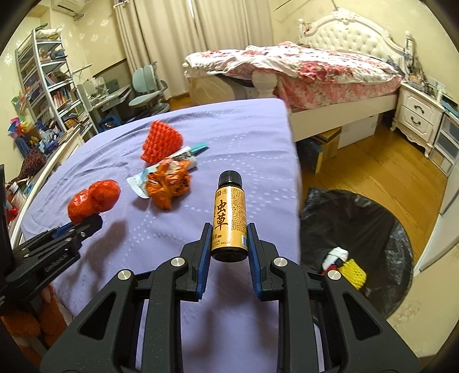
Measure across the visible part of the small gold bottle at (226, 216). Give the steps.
Real span ≈ 2.2 cm
Edges: (213, 217), (246, 216)
Apparent span = √((246 - 213)² + (217 - 216)²) = 33 px
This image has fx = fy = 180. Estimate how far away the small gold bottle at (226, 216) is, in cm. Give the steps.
Depth = focal length · real span / apparent span = 180 · 2.2 / 33 = 12.0 cm
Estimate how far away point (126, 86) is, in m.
1.980
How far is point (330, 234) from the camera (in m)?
0.313
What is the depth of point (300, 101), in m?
0.666
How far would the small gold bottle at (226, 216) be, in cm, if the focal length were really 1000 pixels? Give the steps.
Depth = focal length · real span / apparent span = 1000 · 2.2 / 33 = 66.7 cm
